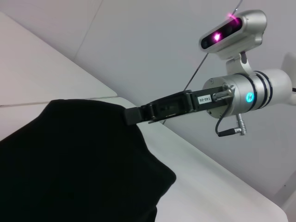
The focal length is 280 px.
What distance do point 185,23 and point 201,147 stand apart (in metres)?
0.373

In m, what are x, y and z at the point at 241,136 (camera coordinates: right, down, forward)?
(0.281, 0.069, 0.825)

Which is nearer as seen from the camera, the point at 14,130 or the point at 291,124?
the point at 14,130

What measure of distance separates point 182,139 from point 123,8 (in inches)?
17.57

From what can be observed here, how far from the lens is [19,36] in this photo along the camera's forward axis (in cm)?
86.1

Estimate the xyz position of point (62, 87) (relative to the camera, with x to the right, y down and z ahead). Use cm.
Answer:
(-19.9, -5.9, 68.5)

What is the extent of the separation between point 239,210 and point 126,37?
58.7 cm

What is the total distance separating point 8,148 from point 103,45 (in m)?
0.622

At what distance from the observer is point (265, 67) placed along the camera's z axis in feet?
2.577

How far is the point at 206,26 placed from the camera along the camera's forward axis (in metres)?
0.819

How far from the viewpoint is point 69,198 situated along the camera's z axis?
1.096 feet

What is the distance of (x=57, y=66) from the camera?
0.805m

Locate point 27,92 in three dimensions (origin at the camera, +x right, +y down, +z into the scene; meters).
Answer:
(-0.231, -0.039, 0.561)

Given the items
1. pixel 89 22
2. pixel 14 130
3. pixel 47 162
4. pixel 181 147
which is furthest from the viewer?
pixel 89 22

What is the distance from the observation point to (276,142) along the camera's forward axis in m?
0.801

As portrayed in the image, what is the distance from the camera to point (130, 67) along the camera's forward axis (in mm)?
899

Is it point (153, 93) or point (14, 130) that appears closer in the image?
point (14, 130)

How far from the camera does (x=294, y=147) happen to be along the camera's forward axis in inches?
31.07

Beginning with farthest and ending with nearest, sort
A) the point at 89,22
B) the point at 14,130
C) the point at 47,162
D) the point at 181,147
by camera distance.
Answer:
the point at 89,22, the point at 181,147, the point at 14,130, the point at 47,162

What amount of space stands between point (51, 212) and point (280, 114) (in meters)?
0.681

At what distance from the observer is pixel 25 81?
23.64 inches

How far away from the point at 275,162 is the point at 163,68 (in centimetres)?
42.3

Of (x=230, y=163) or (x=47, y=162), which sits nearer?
(x=47, y=162)
